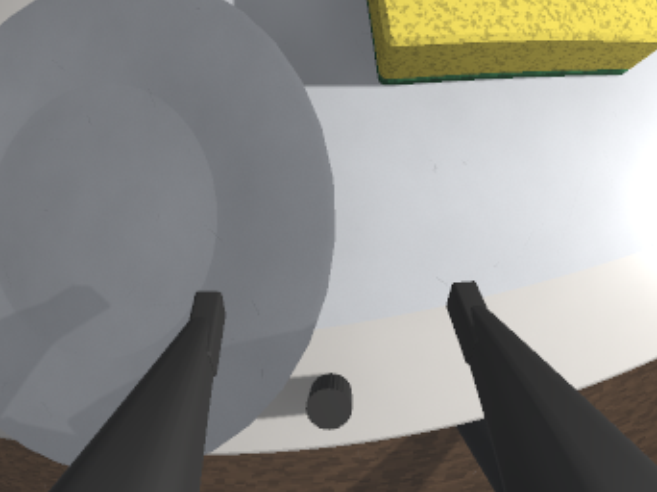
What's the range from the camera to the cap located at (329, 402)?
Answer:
14.4 centimeters
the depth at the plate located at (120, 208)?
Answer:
16.0 centimeters
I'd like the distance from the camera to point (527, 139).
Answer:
15.7 centimeters
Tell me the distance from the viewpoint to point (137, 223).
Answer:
15.9 centimeters
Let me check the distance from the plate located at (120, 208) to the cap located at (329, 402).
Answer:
10.5 centimeters
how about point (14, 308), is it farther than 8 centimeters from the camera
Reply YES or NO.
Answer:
YES
